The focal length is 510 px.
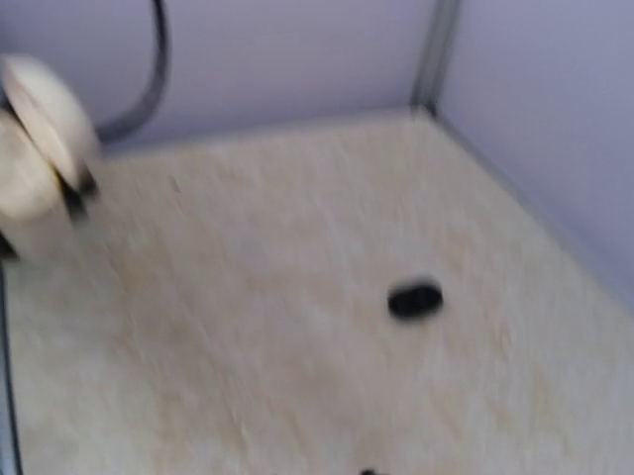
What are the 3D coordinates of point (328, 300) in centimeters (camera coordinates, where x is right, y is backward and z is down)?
(1.8, -54.8, 6.8)

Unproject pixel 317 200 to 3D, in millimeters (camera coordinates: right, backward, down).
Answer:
(7, -672, -50)

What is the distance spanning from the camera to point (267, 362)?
48.1cm

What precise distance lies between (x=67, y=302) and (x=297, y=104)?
0.50 meters

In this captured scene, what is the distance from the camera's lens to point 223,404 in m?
0.44

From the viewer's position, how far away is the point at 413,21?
82.1 centimetres

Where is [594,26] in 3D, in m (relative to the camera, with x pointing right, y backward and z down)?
(0.377, -0.592, -0.283)

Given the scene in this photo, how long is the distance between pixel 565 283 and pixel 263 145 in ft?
1.54

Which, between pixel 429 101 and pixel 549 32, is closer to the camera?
pixel 549 32

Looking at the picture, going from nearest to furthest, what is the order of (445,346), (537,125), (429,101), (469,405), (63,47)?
(469,405) → (445,346) → (63,47) → (537,125) → (429,101)

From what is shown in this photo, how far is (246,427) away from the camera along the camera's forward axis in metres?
0.43

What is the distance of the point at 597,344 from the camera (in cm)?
55.2

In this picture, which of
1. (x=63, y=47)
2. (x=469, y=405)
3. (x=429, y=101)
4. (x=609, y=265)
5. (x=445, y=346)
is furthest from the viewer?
(x=429, y=101)

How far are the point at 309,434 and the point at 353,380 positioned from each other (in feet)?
0.24

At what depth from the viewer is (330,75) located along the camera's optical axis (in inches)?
32.39

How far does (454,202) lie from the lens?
2.339 ft

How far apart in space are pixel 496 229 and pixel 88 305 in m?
0.53

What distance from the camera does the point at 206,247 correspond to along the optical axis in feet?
1.91

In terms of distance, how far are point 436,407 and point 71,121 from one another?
429mm

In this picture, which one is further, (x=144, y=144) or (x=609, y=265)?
(x=144, y=144)

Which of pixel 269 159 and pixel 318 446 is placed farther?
pixel 269 159

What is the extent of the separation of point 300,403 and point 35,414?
241mm

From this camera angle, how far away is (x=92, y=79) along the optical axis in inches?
25.32
